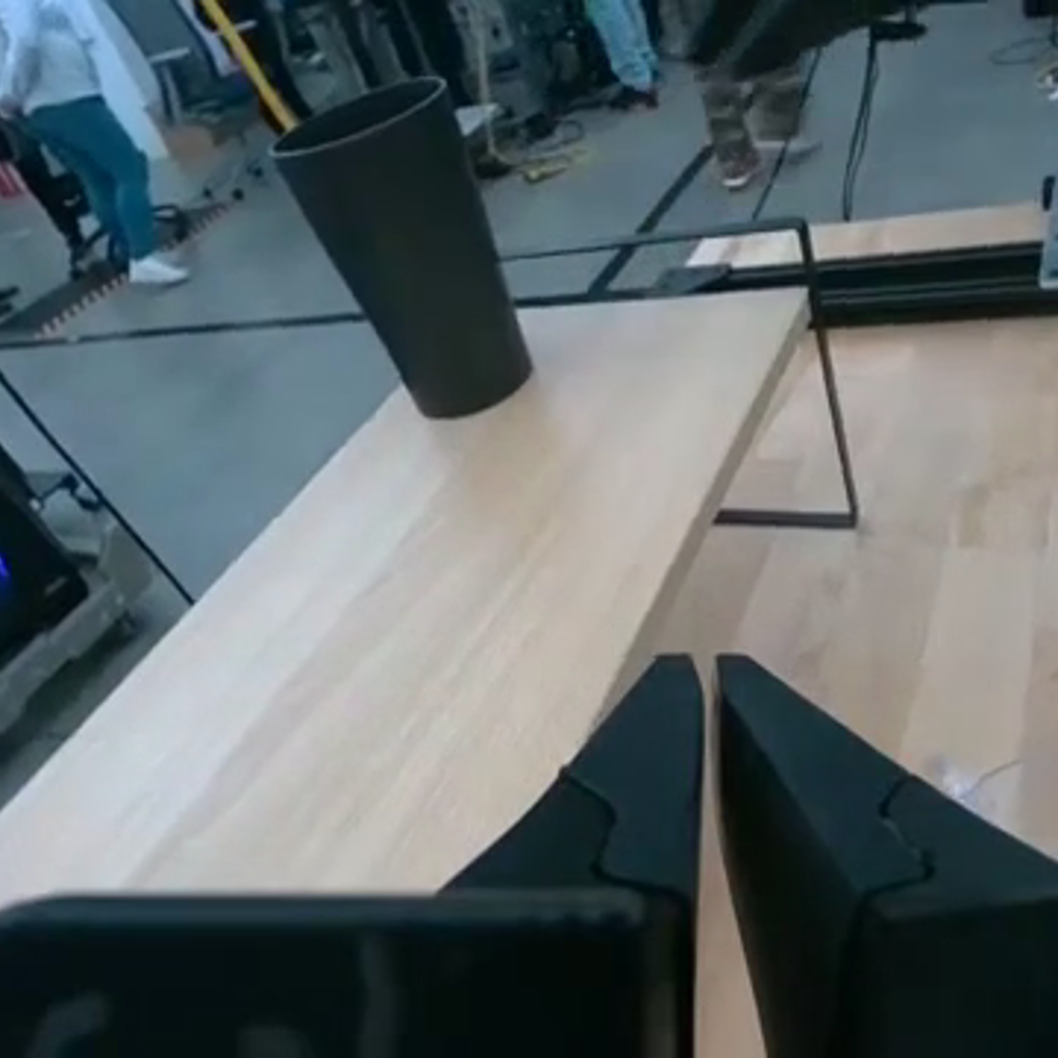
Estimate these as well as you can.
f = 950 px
A grasp on the black tumbler at pixel (371, 160) requires a jaw opening of about 65mm.
Taking its longest dimension, the black tumbler at pixel (371, 160) measures about 140mm.
